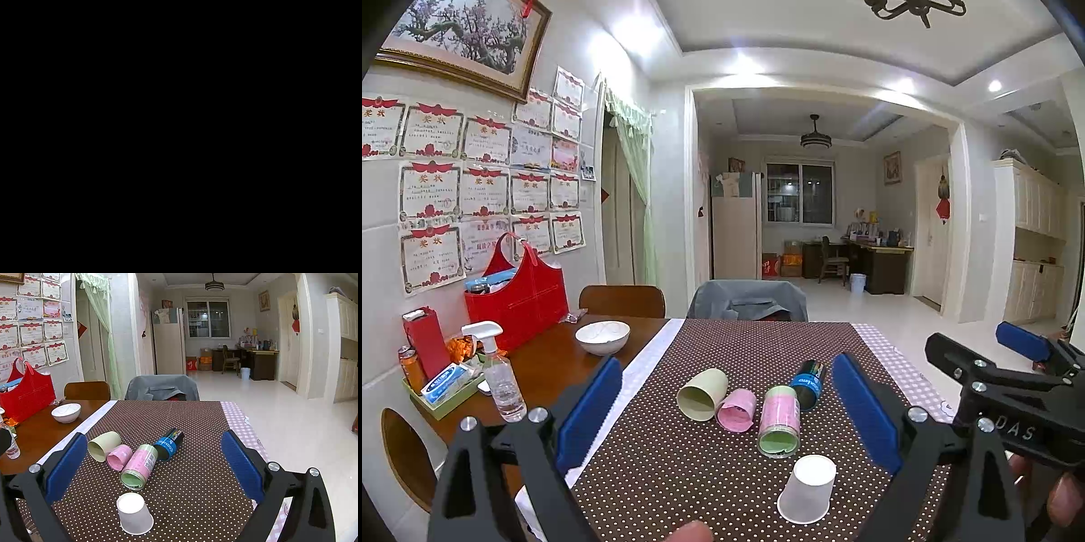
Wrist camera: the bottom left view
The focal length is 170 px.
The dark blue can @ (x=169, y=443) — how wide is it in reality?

65 millimeters

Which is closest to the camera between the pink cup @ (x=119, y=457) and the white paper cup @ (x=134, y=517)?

the white paper cup

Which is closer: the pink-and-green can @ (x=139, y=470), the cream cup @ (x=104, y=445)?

the pink-and-green can

